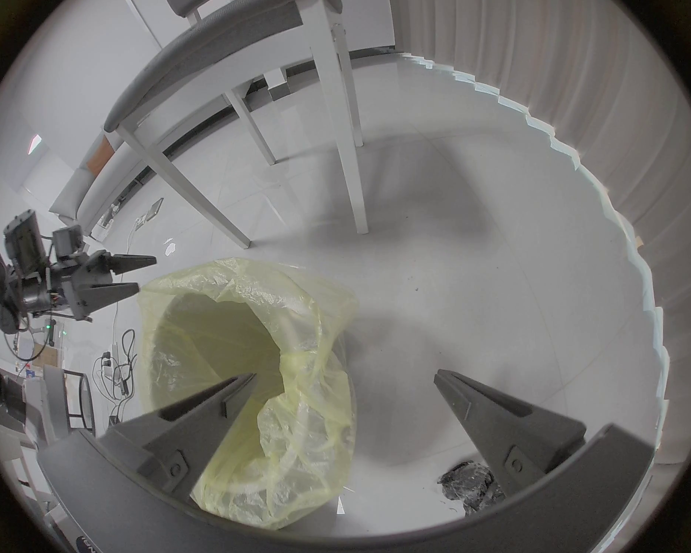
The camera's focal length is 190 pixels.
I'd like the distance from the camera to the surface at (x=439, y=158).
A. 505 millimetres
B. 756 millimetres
A
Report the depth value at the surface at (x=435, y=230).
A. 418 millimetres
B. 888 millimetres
A
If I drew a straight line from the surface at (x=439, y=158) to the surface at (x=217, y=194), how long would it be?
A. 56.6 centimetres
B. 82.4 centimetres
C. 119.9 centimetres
B
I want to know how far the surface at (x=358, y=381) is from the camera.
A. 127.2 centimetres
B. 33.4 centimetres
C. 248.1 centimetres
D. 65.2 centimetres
B
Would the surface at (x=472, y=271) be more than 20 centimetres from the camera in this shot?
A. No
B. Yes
B
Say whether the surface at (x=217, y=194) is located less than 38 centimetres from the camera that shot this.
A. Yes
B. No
B
